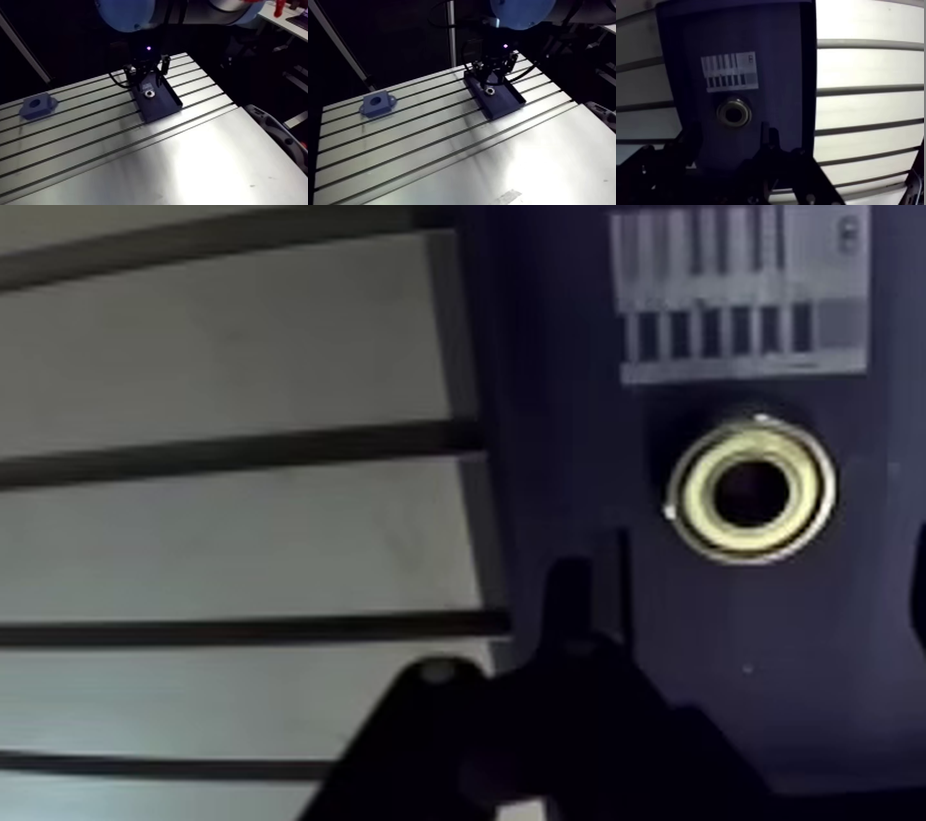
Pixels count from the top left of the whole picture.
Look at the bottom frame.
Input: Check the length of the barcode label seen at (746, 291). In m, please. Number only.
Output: 0.05
